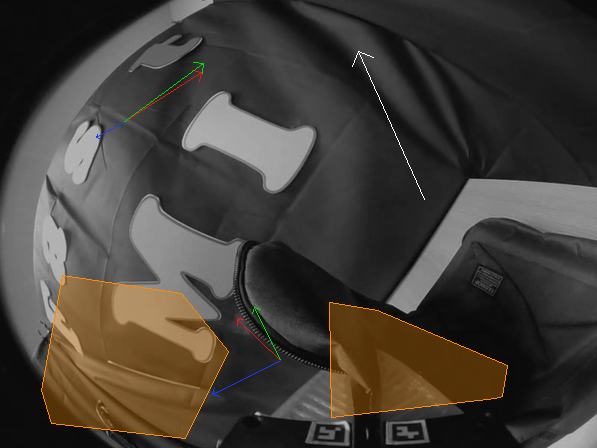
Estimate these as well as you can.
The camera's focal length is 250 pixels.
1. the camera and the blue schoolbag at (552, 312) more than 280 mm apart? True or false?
False
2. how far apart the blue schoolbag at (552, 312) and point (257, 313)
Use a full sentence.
The vector from the blue schoolbag at (552, 312) to point (257, 313) has a length of 252 mm.
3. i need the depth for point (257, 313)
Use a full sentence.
The range from the camera to point (257, 313) is 113 mm.
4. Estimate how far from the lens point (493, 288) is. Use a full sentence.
From the lens, point (493, 288) is about 191 mm away.
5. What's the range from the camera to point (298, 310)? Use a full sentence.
From the lens, point (298, 310) is about 108 mm away.
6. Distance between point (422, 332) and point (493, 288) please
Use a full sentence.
Measured point to point, point (422, 332) and point (493, 288) are 103 mm apart.
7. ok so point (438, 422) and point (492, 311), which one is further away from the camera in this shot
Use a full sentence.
Comparing how far point (438, 422) and point (492, 311) are from the camera, the farther is point (492, 311).
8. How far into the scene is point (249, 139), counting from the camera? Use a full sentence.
From the lens, point (249, 139) is about 451 mm away.
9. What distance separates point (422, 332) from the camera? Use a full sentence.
The z-distance from the camera to point (422, 332) is 183 mm.
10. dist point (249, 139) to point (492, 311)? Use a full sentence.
In the real scene, point (249, 139) and point (492, 311) are separated by 501 mm, point to point.
